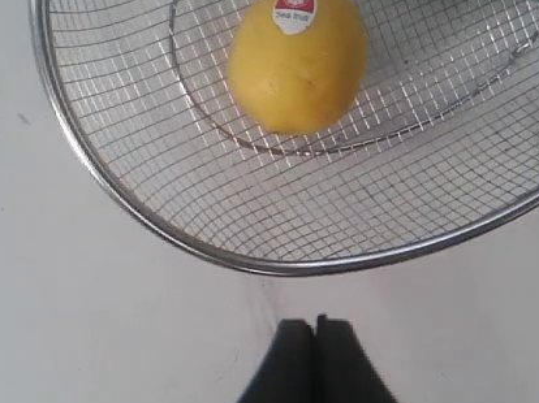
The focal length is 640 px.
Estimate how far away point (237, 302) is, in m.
0.315
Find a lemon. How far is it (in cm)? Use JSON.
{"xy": [300, 48], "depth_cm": 24.1}
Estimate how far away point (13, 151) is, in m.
0.281
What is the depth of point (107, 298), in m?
0.297
